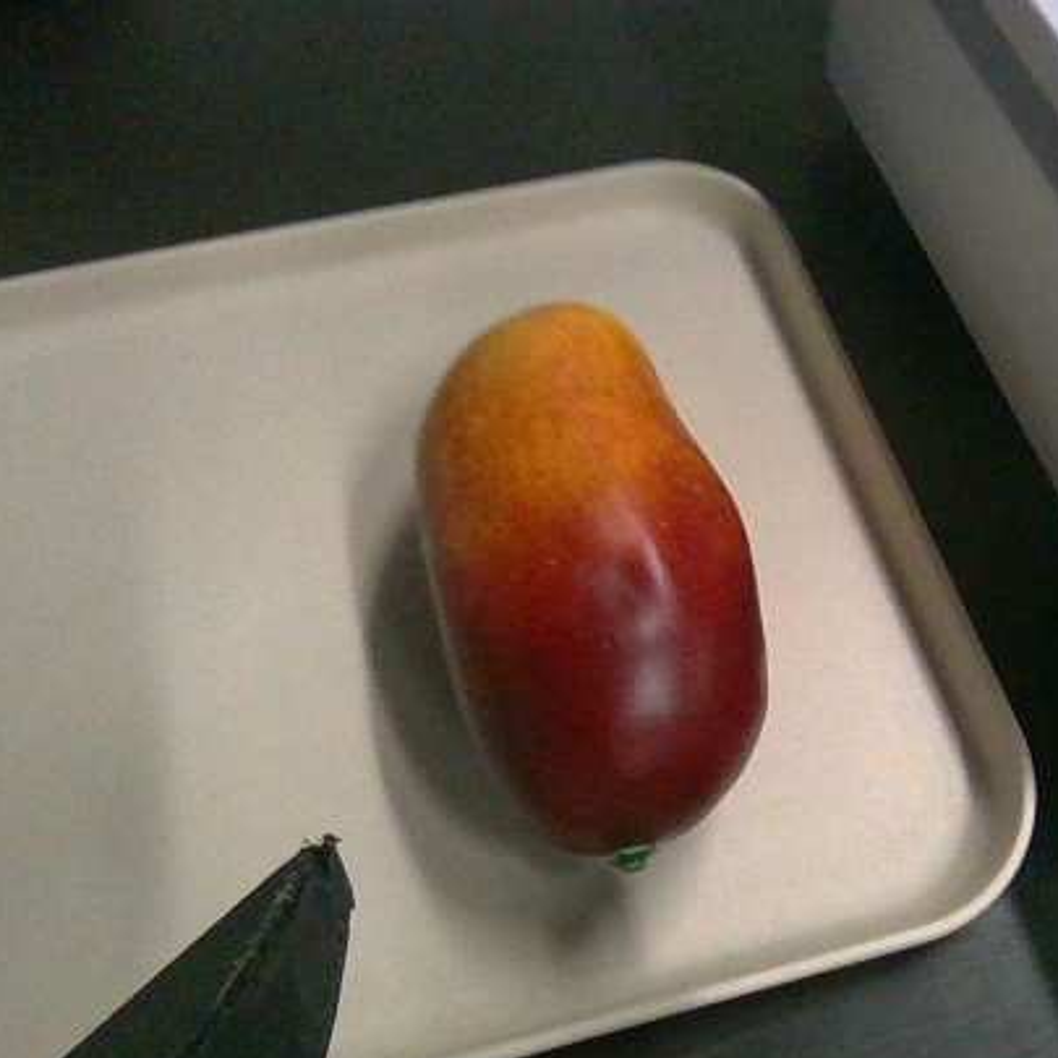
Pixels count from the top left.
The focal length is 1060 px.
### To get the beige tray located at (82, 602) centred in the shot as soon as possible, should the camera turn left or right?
Left

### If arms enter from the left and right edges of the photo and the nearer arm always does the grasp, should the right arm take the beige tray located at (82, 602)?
No

